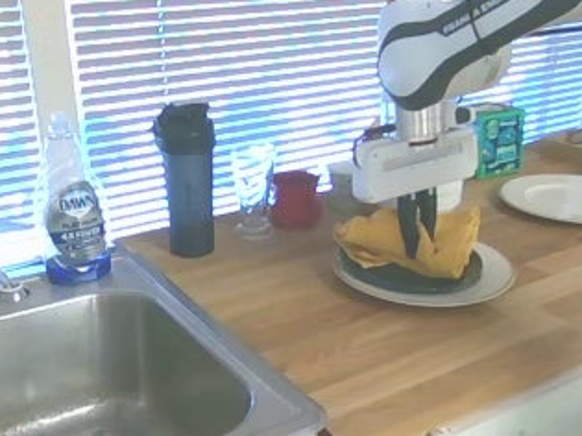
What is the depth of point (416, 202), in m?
1.020
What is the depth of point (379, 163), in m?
0.967
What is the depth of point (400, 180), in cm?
98.9
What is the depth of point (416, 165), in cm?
99.6
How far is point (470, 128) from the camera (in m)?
1.012
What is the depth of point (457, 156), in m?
1.024
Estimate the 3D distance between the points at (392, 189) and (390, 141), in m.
0.064
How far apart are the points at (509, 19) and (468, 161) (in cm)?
32.2
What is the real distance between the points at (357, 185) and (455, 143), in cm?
16.2
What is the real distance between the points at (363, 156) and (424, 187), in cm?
12.0
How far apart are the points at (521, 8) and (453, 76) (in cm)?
10.8
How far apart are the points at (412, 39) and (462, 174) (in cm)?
28.4
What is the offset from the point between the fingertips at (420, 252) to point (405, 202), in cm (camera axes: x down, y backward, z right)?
-6.8, 4.3, -3.2
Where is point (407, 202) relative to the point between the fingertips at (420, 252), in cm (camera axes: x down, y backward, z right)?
-6.8, 4.5, -3.0
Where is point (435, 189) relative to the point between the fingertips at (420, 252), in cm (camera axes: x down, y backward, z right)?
-8.8, 2.9, 1.3
